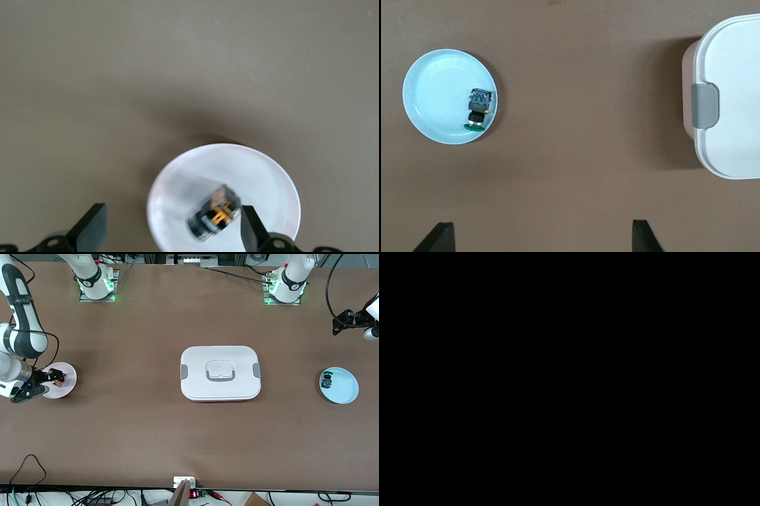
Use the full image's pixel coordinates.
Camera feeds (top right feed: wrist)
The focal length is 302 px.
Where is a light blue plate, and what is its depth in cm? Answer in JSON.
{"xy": [433, 86], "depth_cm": 59.0}
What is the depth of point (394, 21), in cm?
57.2
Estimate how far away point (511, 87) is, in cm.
58.6
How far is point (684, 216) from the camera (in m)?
0.621
